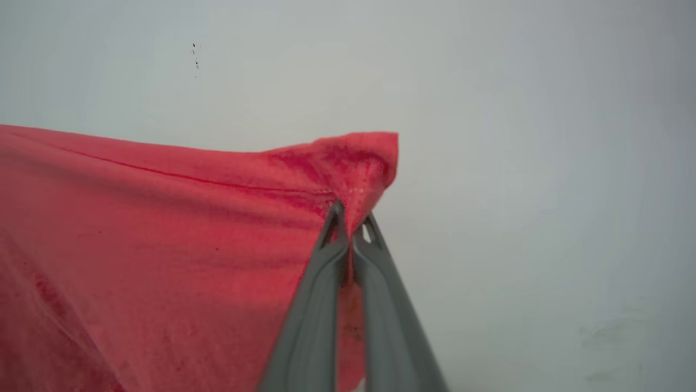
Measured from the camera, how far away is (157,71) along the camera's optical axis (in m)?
0.440

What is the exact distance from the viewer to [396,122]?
1.287ft

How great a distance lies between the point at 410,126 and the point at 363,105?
0.076 metres

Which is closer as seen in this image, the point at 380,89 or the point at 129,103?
the point at 380,89

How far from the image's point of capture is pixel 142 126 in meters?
0.461

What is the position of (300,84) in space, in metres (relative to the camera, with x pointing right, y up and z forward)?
(-0.071, 0.167, 0.410)

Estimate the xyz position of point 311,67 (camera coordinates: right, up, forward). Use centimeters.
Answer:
(-5.4, 19.3, 41.0)

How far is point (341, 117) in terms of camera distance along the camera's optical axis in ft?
1.287

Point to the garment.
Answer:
[163,233]

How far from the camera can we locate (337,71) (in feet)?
1.328

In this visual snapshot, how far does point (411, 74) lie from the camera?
39.1 centimetres

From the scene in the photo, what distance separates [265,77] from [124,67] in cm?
26.6

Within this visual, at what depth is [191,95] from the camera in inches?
17.04

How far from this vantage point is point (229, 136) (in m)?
0.432

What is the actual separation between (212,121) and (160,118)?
10.3 cm

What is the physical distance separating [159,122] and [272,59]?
22.8cm
